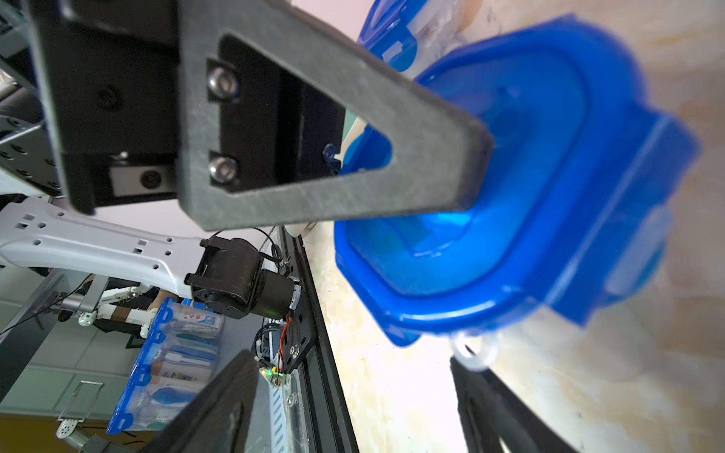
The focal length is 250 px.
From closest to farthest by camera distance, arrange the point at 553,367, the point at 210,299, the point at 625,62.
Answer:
1. the point at 625,62
2. the point at 553,367
3. the point at 210,299

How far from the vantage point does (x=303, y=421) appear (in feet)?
0.941

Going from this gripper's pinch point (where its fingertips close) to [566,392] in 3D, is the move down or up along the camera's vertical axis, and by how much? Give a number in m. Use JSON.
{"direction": "down", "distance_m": 0.038}

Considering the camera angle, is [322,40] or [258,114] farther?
[258,114]

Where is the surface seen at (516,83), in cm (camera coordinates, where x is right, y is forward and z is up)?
(4.2, 6.5, 3.2)

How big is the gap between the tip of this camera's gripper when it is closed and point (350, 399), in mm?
196

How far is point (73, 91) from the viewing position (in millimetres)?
61

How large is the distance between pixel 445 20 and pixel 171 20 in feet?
0.493

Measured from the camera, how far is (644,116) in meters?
0.042

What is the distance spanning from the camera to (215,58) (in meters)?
0.063

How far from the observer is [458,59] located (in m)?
0.084

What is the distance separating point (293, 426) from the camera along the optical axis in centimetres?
29.6

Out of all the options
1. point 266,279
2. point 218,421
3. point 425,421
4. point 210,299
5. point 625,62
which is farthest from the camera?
point 266,279

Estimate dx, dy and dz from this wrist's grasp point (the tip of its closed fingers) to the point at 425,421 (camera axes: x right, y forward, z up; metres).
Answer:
(0.053, 0.093, -0.090)

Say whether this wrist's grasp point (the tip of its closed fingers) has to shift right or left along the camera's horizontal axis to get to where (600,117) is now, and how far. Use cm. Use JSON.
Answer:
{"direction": "right", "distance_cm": 4.4}

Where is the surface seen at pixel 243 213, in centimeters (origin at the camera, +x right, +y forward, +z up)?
(-3.2, 7.4, 0.1)

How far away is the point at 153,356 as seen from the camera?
0.526 m

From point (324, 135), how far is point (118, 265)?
0.336 metres

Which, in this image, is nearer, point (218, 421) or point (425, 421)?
point (218, 421)

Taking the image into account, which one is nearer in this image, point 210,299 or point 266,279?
point 210,299

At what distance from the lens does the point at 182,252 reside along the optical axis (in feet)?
1.048

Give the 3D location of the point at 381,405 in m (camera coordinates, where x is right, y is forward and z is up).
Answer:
(0.025, 0.222, -0.153)

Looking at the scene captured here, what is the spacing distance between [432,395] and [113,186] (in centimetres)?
22.2

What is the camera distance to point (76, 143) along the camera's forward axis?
0.210 ft

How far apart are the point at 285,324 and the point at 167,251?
183 millimetres

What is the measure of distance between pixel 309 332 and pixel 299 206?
1.005 feet

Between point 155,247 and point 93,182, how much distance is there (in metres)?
0.292
